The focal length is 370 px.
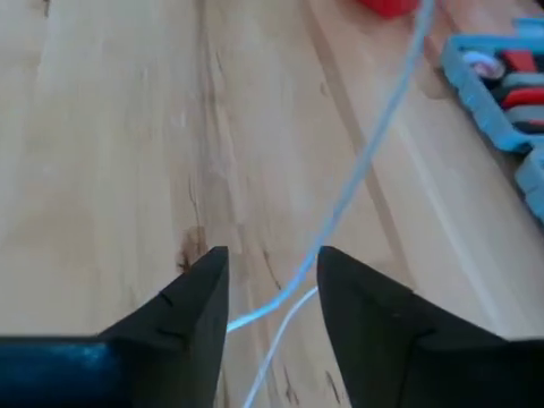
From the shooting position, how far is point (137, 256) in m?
0.190

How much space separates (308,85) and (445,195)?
5.05 inches

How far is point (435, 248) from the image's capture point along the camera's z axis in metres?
0.238

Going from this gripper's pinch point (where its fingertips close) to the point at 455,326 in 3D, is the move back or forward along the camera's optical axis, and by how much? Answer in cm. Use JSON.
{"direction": "back", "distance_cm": 4.5}

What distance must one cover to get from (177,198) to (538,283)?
228 millimetres

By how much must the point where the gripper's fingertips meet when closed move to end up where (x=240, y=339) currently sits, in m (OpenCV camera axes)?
(-0.017, 0.049, 0.072)

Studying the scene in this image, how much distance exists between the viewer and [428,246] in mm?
238

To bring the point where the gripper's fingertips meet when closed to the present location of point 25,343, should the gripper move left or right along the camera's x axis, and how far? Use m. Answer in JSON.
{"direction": "left", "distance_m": 0.025}

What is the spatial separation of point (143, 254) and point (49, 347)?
6.54 inches

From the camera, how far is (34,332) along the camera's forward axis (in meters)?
0.160

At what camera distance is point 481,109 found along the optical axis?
0.978 ft

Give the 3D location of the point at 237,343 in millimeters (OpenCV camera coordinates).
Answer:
(-17, 69, 180)

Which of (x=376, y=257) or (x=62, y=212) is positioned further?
(x=376, y=257)

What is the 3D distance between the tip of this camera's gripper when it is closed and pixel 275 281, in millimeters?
95

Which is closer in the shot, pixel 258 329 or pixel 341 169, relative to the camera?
pixel 258 329

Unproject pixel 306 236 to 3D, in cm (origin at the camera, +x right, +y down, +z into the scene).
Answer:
(2.0, 1.9, 22.1)

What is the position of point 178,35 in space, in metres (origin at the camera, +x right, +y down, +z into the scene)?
(-0.075, -0.135, 0.289)

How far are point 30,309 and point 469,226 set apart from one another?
262 millimetres

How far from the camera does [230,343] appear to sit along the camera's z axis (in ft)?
0.589

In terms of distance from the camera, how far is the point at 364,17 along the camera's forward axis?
361mm

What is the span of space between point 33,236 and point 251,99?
0.168 metres

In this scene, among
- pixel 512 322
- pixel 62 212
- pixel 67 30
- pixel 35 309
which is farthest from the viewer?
pixel 67 30

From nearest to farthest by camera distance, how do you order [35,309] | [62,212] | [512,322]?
[35,309]
[62,212]
[512,322]

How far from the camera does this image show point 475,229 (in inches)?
9.95

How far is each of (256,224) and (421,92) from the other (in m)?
0.197

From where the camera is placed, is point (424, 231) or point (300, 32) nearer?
point (424, 231)

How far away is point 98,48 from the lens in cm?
26.3
